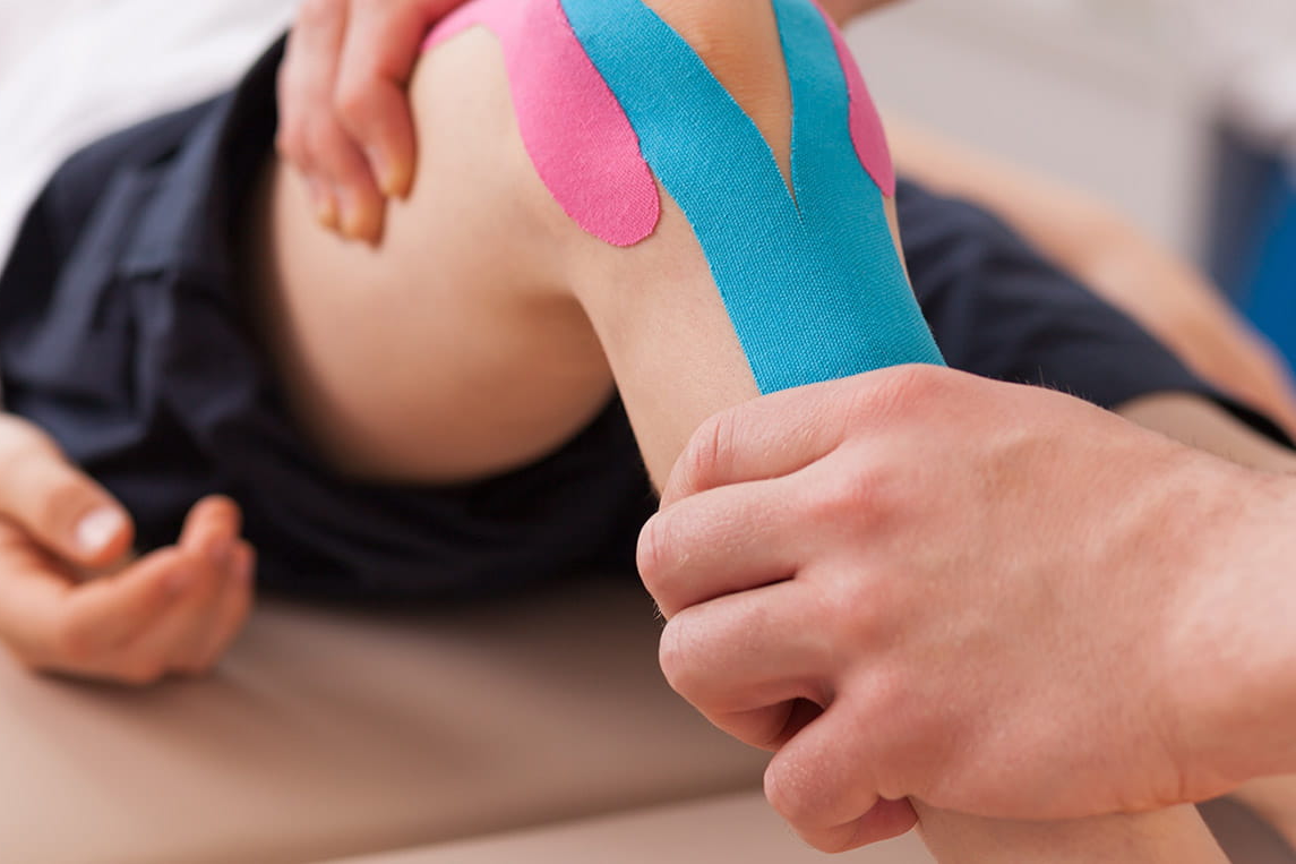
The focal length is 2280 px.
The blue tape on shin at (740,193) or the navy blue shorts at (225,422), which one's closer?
The blue tape on shin
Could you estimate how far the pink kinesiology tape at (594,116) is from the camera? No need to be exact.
Approx. 54 cm
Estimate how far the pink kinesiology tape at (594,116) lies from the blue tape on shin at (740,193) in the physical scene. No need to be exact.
Approx. 4 cm
